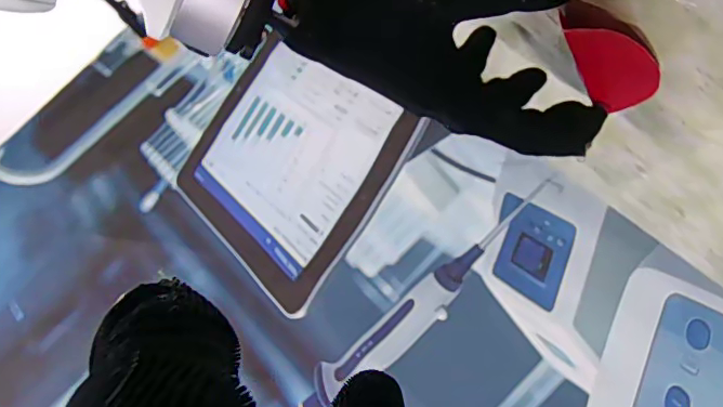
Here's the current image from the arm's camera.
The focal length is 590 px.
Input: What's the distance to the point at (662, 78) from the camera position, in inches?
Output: 12 in
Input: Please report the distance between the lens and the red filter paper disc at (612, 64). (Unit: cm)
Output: 30 cm
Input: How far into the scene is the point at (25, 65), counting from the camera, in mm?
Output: 1682 mm
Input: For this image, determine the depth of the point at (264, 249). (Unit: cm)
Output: 88 cm
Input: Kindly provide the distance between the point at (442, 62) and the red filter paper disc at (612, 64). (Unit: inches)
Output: 4 in
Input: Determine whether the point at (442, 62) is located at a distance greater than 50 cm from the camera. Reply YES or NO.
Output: NO
